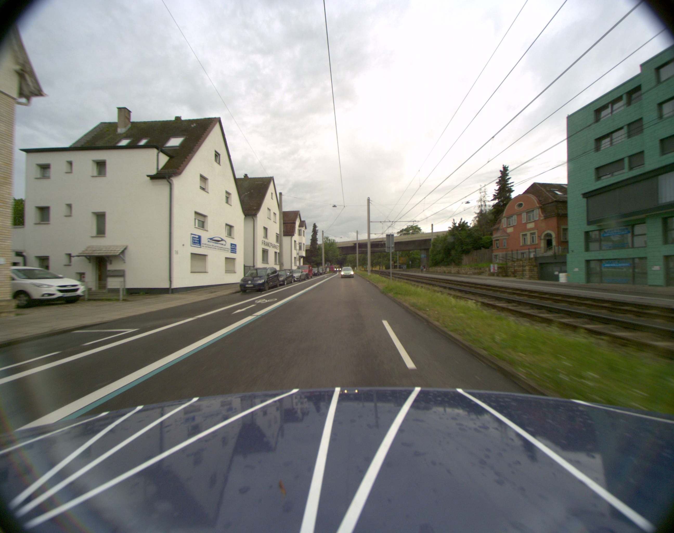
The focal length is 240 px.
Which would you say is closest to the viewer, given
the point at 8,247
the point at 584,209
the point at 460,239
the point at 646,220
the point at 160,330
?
the point at 160,330

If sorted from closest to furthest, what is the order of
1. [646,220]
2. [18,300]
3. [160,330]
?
1. [160,330]
2. [18,300]
3. [646,220]

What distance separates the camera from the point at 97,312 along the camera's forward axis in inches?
370

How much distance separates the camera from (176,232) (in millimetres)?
14772

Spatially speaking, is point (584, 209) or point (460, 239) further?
point (460, 239)

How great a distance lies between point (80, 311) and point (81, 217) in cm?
935

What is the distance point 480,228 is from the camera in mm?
48071

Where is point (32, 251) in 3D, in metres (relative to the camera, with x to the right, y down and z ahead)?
(-19.52, -1.11, 15.11)

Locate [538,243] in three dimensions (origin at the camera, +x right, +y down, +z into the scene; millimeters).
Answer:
(28481, -3676, 33629)

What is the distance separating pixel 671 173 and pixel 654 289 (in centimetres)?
855

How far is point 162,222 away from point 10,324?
28.0 ft

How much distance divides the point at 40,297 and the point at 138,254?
5.65 meters

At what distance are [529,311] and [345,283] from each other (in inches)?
647

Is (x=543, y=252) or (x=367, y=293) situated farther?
(x=543, y=252)

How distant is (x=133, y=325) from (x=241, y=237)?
16.7 metres

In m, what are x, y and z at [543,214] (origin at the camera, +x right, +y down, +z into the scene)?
(28.57, -7.63, 33.01)

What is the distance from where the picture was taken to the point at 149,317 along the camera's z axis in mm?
9077

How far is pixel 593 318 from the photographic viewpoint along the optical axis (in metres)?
7.09

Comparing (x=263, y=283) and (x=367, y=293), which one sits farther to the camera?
(x=263, y=283)

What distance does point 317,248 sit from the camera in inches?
3035

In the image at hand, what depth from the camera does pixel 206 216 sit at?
1781 cm

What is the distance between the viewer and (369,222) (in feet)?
104

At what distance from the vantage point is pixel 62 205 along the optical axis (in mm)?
14997
